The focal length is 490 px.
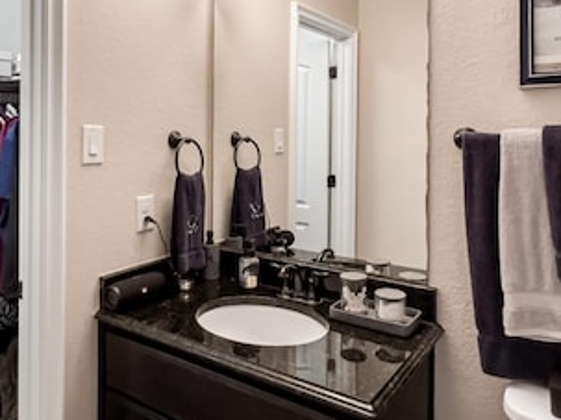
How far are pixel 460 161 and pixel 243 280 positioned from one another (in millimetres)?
855

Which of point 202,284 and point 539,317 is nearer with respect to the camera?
point 539,317

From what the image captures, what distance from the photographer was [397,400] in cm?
130

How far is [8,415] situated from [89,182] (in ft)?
5.28

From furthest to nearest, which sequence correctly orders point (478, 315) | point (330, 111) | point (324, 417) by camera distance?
point (330, 111), point (478, 315), point (324, 417)

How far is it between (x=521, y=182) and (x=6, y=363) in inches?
98.8

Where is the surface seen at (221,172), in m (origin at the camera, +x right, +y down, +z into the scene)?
(-0.24, -0.16, 1.95)

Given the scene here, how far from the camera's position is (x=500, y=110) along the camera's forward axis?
1.37m

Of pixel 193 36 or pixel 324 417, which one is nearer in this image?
pixel 324 417

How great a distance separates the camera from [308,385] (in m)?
1.18

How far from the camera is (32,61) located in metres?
1.32

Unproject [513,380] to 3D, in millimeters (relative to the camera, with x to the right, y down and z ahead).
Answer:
(597, 423, 1395)

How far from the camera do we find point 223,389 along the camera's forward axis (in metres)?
1.31

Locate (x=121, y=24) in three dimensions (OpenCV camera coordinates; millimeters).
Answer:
(-527, -614, 1497)

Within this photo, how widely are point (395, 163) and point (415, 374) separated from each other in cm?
61

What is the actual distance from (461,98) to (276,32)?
72cm

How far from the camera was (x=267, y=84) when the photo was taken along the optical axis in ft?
6.02

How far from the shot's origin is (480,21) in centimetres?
136

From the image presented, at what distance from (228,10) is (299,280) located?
1056 millimetres

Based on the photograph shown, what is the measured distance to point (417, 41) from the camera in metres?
1.47

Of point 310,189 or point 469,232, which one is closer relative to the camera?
point 469,232

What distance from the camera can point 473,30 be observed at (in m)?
1.38

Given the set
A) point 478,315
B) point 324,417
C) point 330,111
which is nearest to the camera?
point 324,417
